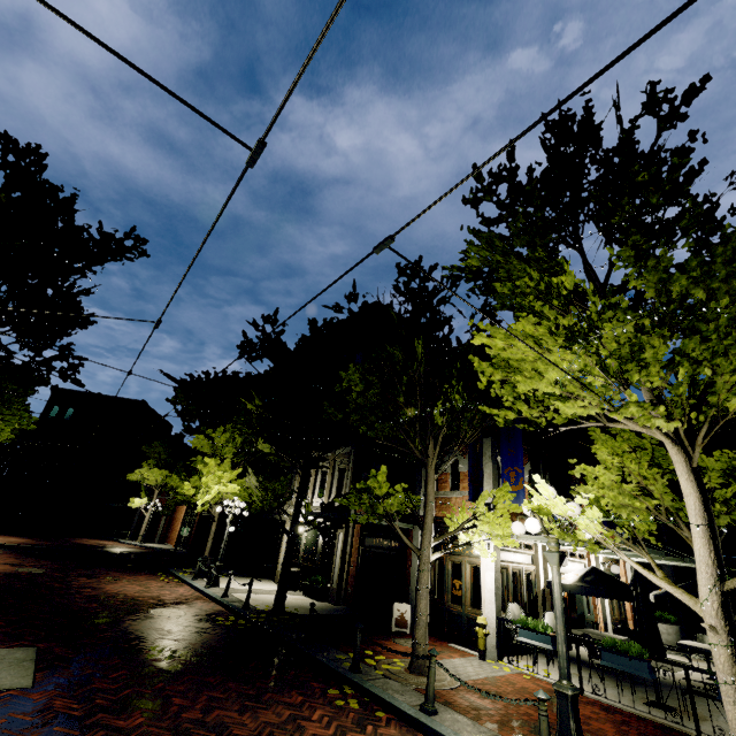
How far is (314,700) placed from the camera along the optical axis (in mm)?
6305

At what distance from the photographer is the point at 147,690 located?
5.89m

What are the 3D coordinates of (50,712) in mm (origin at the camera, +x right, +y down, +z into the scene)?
(-4253, 4607, 4922)

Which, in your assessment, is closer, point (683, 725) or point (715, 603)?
point (715, 603)

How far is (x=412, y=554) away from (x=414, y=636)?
4799 mm

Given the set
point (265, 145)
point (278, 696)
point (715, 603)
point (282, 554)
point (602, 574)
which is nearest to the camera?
point (265, 145)

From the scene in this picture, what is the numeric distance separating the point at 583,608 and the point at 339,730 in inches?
469

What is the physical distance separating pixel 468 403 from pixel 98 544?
1266 inches

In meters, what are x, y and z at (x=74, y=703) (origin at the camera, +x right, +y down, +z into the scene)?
(-4.18, 4.76, 5.23)

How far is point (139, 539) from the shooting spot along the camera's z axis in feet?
111

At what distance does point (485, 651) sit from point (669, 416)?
8364mm

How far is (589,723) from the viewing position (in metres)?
6.57

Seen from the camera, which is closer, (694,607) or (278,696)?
(694,607)

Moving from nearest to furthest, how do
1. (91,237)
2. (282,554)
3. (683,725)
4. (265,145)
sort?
(265,145), (683,725), (282,554), (91,237)

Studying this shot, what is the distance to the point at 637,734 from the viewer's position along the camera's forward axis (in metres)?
6.40

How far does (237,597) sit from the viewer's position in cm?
1373

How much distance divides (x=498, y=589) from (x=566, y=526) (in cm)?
556

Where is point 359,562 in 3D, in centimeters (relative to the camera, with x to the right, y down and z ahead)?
(-36, 808, 1526)

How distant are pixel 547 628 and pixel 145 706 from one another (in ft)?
27.9

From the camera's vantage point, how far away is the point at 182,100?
2.51 metres

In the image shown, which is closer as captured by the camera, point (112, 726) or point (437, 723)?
point (112, 726)

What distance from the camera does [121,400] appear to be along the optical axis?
43125 mm

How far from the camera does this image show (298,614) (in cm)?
1204
